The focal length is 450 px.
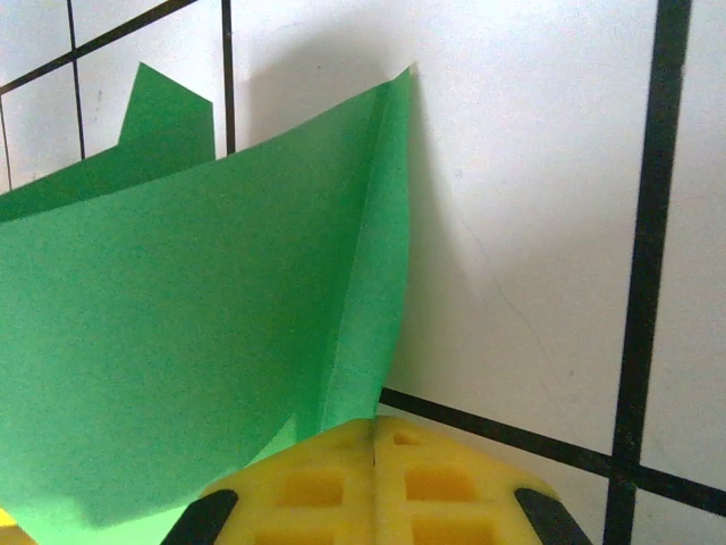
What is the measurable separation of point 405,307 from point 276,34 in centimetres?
7.2

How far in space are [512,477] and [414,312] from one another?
0.036 m

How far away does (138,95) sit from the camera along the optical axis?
0.098 metres

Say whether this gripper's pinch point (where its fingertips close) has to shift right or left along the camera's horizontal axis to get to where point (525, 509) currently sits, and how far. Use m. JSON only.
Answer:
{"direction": "right", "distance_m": 0.019}

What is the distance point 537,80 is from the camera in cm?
7.2

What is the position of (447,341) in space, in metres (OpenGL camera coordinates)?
(0.017, -0.013, -0.088)

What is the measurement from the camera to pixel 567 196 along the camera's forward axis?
7.2cm

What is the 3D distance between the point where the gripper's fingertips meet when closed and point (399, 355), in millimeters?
19

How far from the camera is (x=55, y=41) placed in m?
0.186

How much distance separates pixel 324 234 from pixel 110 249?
0.038 m

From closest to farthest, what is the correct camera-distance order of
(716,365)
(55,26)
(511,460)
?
(716,365) < (511,460) < (55,26)

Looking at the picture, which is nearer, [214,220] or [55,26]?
[214,220]

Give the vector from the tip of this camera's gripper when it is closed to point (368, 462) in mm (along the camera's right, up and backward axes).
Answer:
(-1, 5, 22)

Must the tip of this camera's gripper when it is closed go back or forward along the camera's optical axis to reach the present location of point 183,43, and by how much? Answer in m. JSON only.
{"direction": "forward", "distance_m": 0.038}

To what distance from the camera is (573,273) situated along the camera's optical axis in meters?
0.073

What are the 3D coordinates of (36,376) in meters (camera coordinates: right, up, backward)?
(-0.050, -0.015, -0.068)

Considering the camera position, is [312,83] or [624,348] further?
[312,83]

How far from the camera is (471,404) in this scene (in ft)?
0.284

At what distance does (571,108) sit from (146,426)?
0.090 metres

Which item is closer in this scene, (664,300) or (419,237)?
(664,300)

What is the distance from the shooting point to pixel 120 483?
82mm

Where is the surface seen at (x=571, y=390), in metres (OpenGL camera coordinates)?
(0.035, -0.019, -0.075)

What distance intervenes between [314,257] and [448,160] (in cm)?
3.2

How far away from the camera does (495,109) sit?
7.7 centimetres

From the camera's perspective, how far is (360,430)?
0.271ft

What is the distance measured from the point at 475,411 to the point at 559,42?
6.5 centimetres

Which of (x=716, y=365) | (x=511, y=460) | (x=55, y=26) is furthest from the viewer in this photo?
(x=55, y=26)
